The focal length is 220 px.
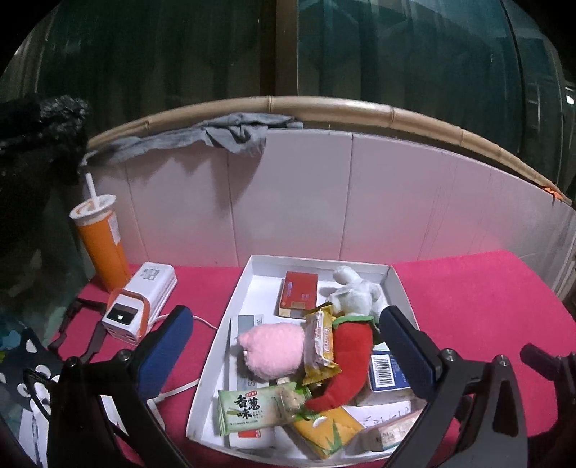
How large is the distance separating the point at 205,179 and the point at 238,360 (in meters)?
0.269

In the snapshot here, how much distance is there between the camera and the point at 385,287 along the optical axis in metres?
0.363

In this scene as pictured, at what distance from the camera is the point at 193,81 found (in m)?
0.396

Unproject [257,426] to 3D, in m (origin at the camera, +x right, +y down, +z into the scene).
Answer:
(-0.026, 0.164, 0.147)

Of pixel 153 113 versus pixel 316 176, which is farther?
pixel 153 113

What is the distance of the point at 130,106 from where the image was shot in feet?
1.288

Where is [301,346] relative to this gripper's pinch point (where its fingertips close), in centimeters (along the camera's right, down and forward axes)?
(1.5, 6.7, 7.1)

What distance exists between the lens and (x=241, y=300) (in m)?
0.324

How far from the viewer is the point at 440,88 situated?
42.0cm

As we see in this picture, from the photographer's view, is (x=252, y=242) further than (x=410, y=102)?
No

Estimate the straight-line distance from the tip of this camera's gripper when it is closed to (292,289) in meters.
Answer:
0.206

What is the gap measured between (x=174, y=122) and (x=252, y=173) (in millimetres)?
164

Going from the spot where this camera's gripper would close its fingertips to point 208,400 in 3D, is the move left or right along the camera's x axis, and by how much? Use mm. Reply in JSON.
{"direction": "left", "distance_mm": 85}

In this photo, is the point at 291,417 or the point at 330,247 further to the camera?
the point at 330,247

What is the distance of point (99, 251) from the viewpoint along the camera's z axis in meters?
0.263

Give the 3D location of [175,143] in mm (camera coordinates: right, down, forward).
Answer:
(-174, -156, 291)

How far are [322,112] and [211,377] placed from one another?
15.95 inches

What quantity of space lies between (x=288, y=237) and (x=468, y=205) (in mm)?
423

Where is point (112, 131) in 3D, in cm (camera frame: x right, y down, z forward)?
(-32.6, -20.7, 27.8)

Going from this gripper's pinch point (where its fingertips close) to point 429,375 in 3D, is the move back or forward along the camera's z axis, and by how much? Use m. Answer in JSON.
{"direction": "back", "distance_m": 0.073}

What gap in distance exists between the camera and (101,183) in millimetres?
304

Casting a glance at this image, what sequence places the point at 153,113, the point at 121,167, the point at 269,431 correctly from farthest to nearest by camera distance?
the point at 153,113
the point at 121,167
the point at 269,431

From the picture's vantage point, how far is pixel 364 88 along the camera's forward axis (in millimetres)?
417

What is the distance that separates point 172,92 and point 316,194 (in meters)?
0.447

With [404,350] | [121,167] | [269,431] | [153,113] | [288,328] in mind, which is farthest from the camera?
[153,113]

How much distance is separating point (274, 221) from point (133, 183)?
10.56 inches

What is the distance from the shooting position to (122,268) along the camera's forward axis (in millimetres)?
308
